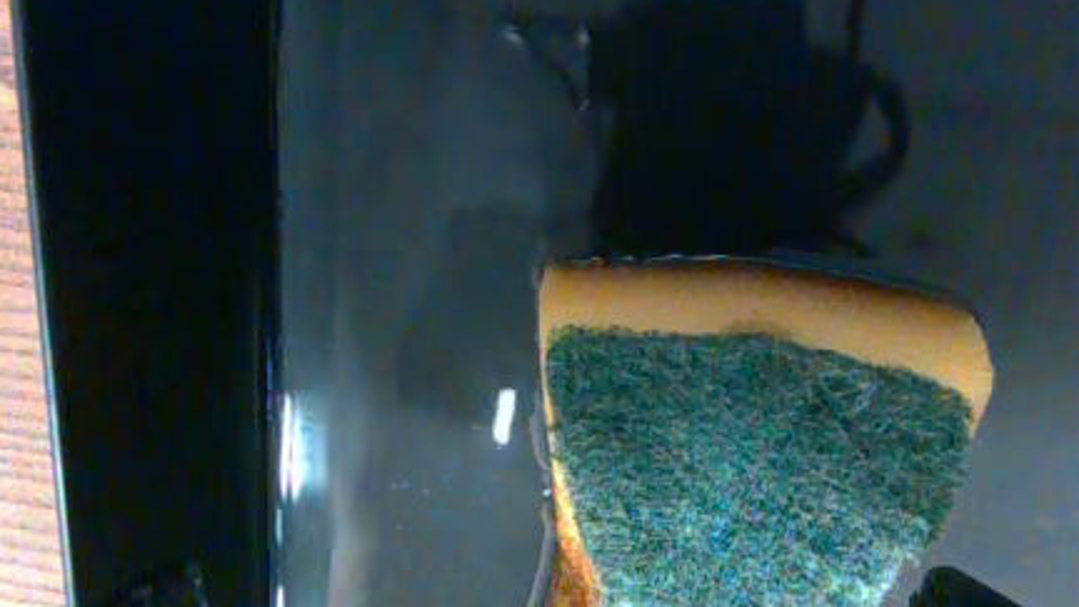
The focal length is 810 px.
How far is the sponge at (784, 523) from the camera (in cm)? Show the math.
Real span ≈ 4.5 cm
Edges: (554, 511), (938, 531)
Span in the image = √((938 − 554)² + (531 − 511)²) = 385 px
Distance = focal length × real span ÷ span in the image = 810 × 4.5 ÷ 385 = 9.5 cm
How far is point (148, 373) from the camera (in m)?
0.107
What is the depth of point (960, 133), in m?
0.108
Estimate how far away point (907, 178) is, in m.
0.110
